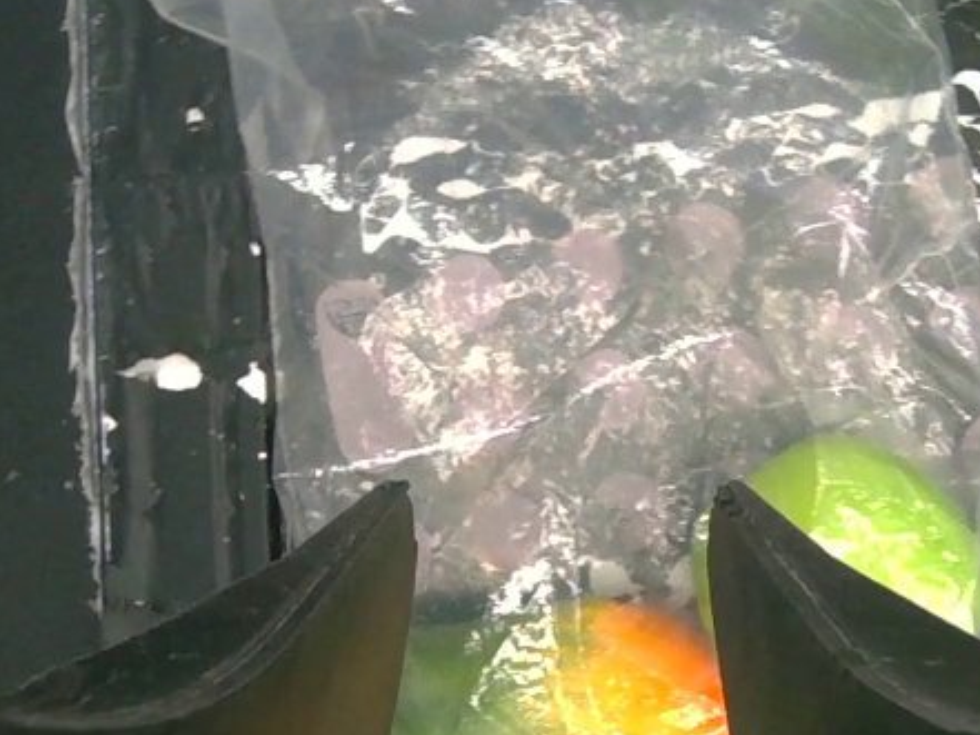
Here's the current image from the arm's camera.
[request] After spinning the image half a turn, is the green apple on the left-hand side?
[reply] Yes
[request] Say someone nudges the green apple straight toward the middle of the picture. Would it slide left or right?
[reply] Left
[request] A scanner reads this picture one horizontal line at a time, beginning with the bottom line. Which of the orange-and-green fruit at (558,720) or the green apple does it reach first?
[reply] The orange-and-green fruit
